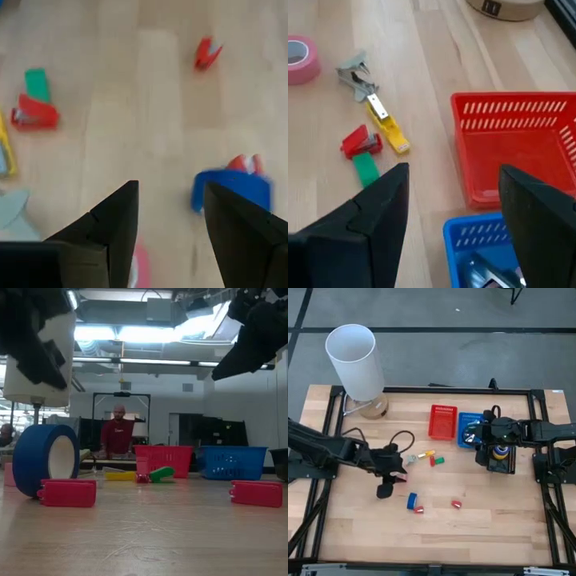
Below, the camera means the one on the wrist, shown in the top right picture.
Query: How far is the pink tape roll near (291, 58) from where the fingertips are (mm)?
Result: 324
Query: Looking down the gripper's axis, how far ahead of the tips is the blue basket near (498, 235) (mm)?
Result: 103
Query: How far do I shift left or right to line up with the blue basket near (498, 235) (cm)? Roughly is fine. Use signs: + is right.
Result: +5
